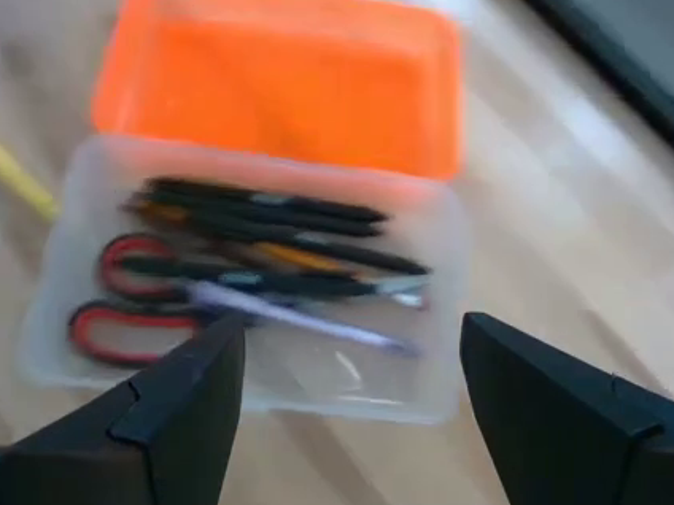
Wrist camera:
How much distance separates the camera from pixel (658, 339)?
I'd say 33.0 cm.
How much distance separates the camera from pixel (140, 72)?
I'd say 33.1 cm.
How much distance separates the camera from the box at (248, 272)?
I'd say 28.5 cm.
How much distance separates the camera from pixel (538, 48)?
I'd say 40.1 cm.
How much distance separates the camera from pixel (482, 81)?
I'd say 38.1 cm.
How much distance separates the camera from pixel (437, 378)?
I'd say 29.7 cm.
